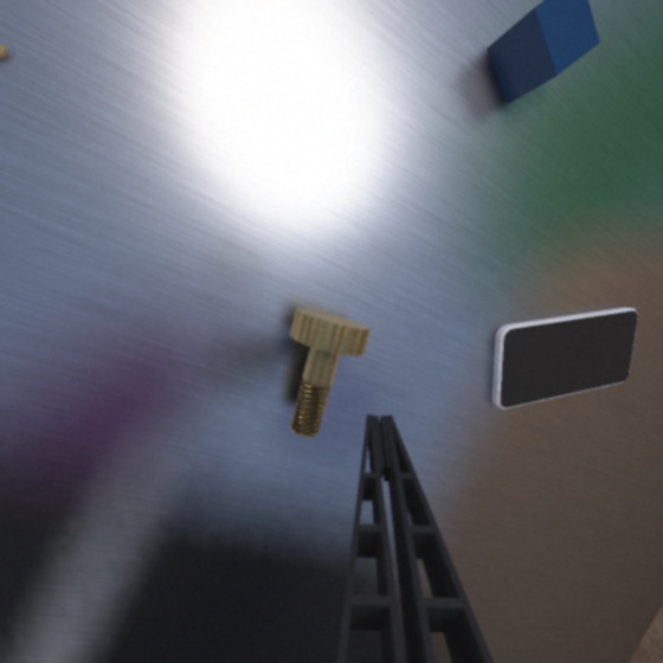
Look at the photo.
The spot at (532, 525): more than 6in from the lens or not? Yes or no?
yes
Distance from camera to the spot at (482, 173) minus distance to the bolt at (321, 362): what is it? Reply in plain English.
About 1.5in further away.
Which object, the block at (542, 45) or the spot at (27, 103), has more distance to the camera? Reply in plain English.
It's the block at (542, 45).
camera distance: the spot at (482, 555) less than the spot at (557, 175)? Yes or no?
no
